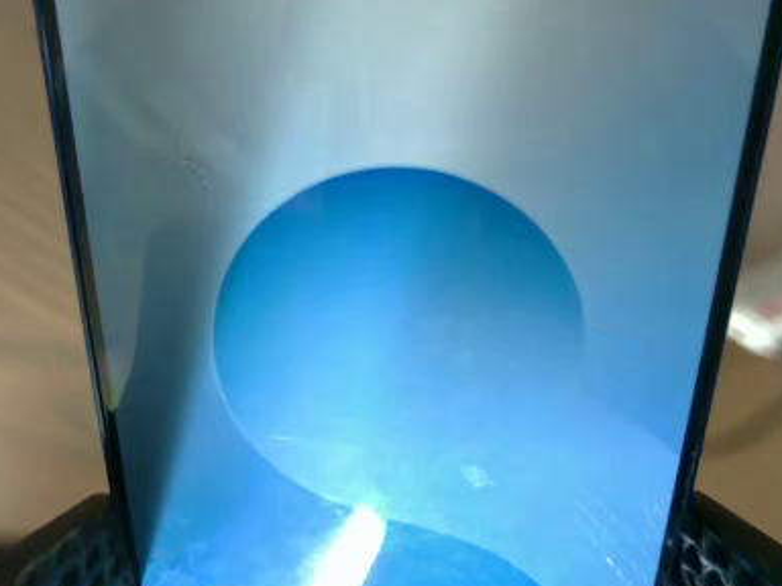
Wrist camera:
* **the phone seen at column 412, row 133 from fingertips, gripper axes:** right: 0.4cm / up: 5.7cm / forward: 0.1cm
